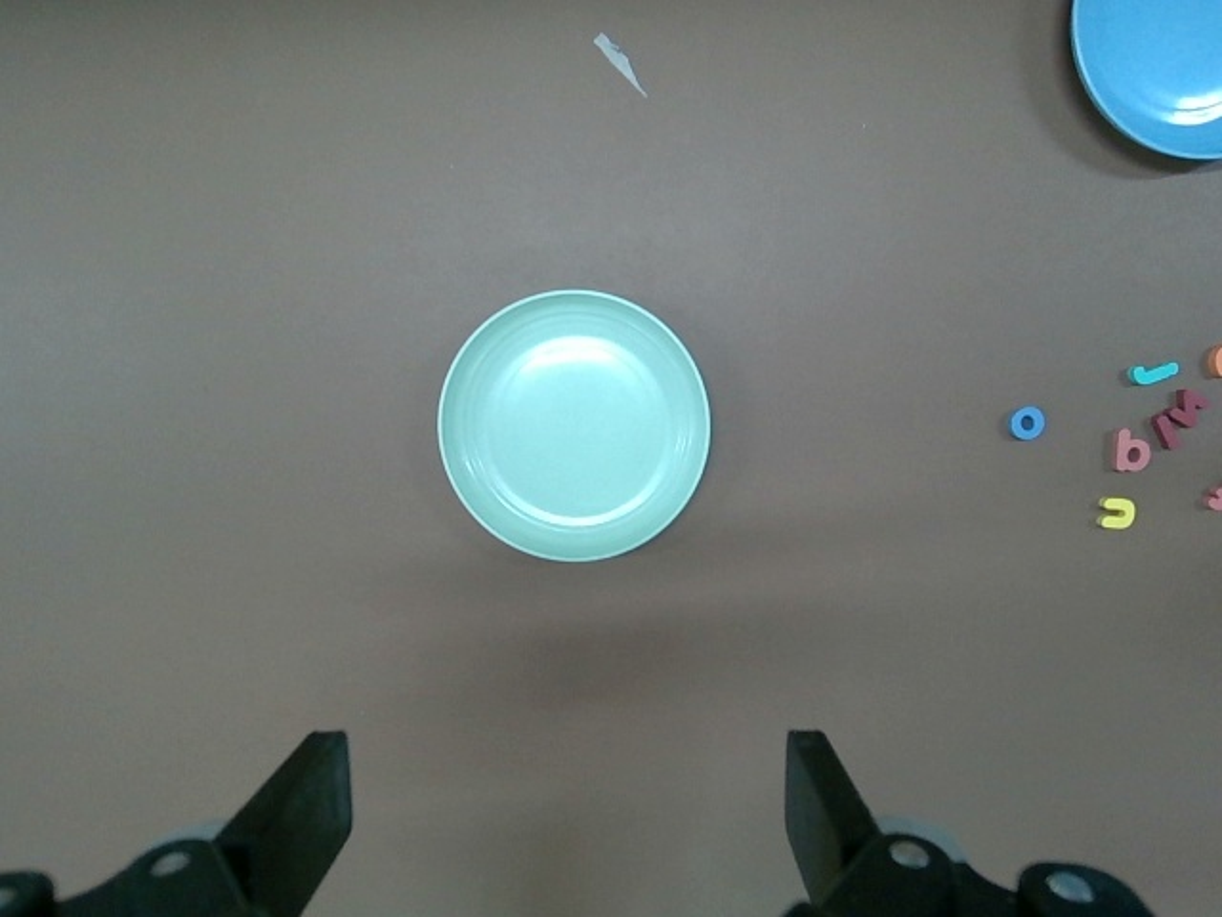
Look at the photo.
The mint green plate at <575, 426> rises 22 mm from the table.
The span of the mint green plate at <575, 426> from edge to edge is 196 mm.
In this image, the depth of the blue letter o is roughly 560 mm.
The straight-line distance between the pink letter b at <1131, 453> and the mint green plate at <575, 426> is 424 mm.
